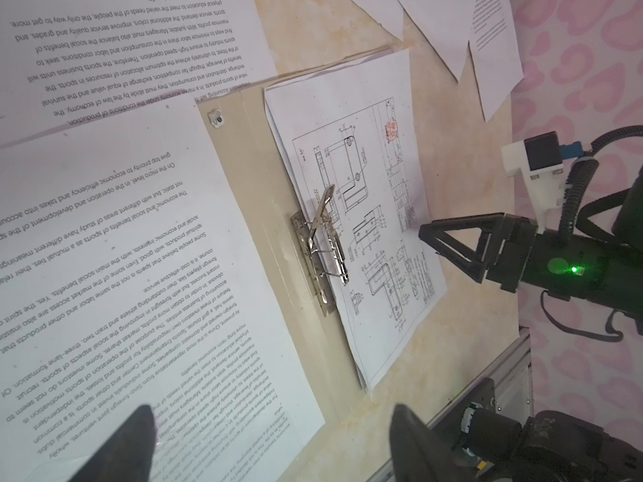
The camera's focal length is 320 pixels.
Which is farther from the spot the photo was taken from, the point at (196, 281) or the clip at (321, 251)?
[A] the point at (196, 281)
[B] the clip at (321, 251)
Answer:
[B] the clip at (321, 251)
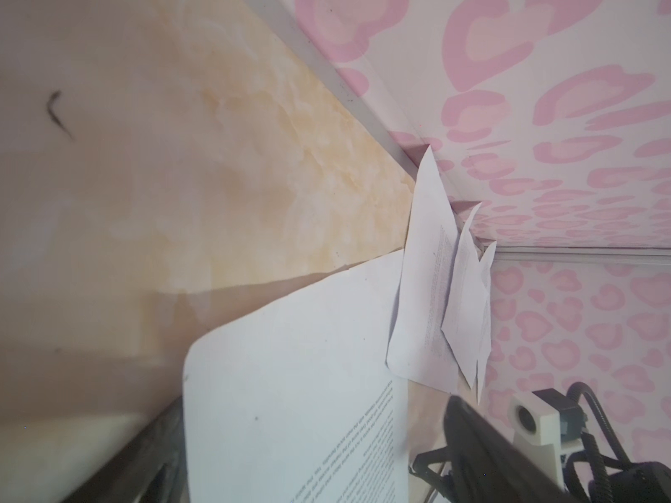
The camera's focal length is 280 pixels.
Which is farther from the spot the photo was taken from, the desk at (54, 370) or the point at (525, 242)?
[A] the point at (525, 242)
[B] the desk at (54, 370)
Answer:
[A] the point at (525, 242)
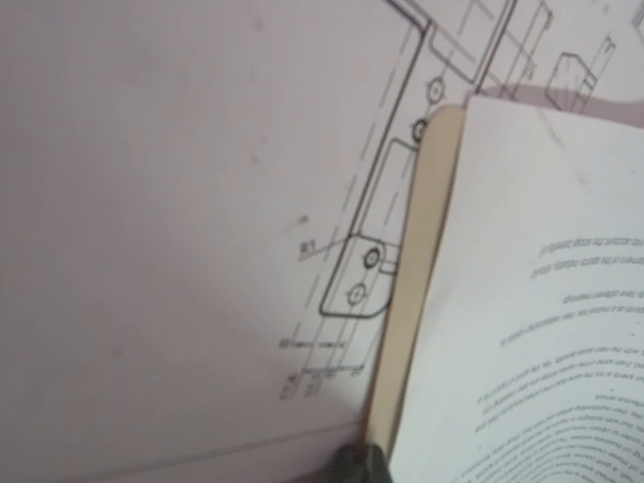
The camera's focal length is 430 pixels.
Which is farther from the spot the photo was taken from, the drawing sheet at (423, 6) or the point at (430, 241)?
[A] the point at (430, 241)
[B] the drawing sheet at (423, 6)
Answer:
[A] the point at (430, 241)
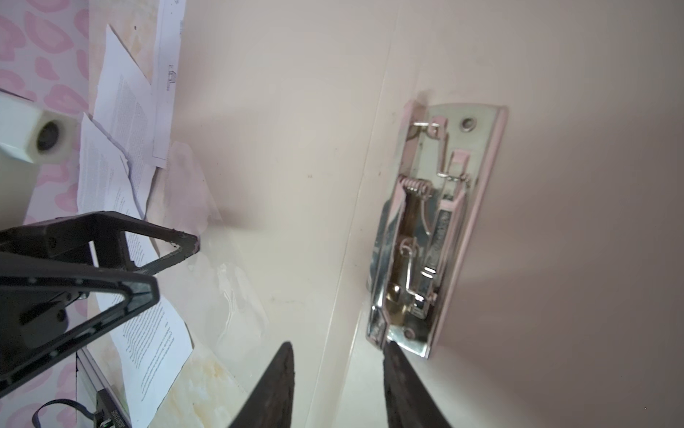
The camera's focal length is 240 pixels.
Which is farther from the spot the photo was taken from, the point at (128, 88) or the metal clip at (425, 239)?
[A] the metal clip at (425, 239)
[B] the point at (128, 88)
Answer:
[B] the point at (128, 88)
